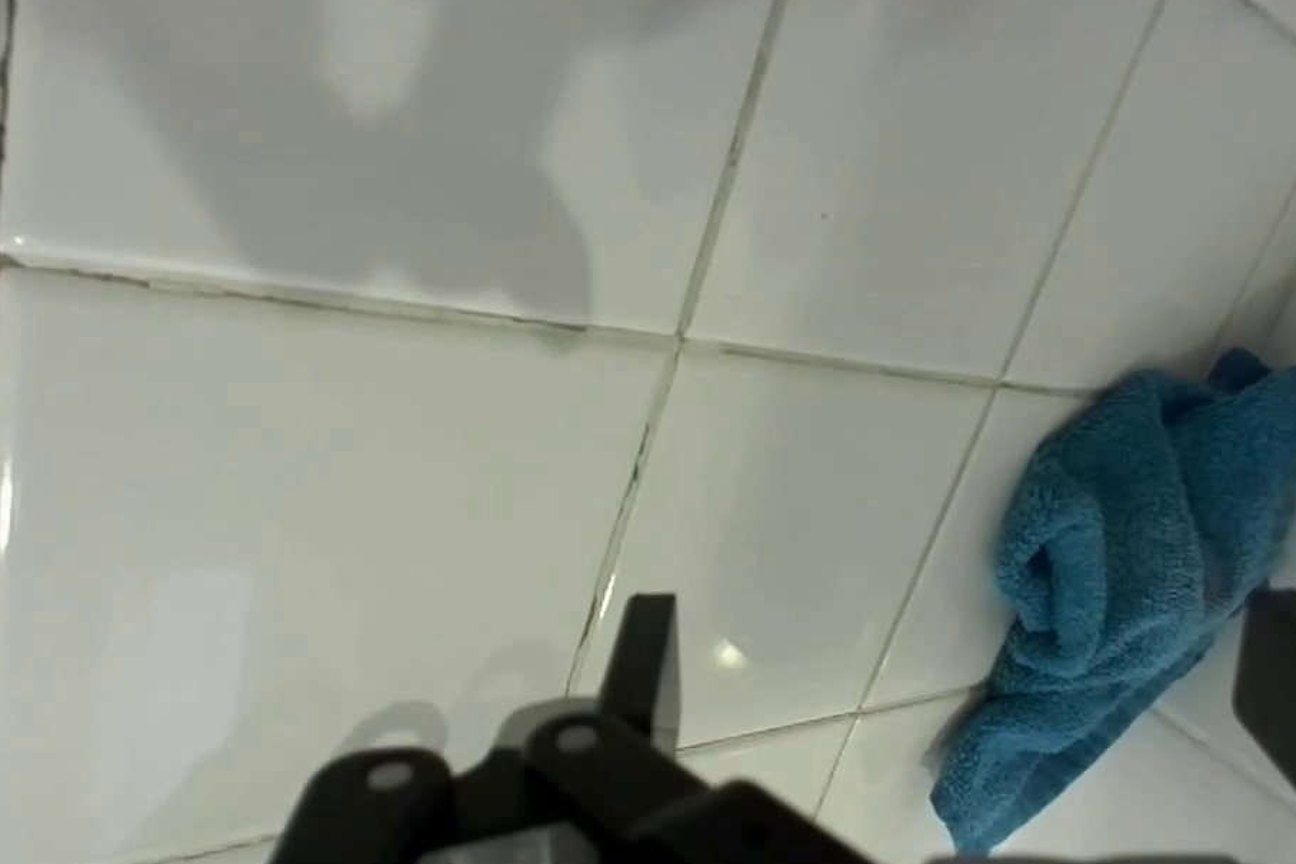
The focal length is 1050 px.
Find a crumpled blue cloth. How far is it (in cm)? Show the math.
Location: (1122, 557)
Edge pixels: (942, 762), (1273, 369)
Size in the image = √((1273 - 942)² + (762 - 369)²) = 514 px
Actual size ≈ 16.8 cm
Depth = focal length · actual size / size in the image = 1050 · 16.8 / 514 = 34.3 cm
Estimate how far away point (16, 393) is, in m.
0.143
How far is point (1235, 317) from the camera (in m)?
0.348
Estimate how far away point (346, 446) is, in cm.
17.7
